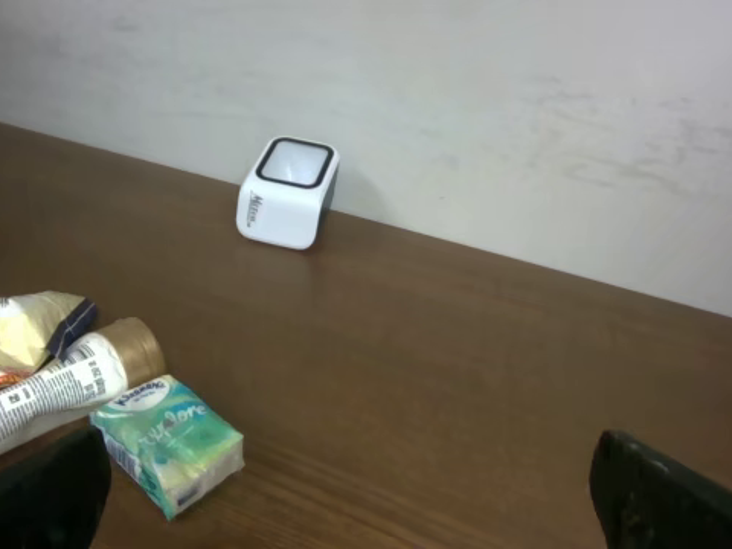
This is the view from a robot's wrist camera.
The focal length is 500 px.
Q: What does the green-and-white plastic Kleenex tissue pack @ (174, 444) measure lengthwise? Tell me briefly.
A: About 7.6cm.
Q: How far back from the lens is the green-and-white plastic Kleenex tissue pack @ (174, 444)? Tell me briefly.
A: Approximately 26.4cm.
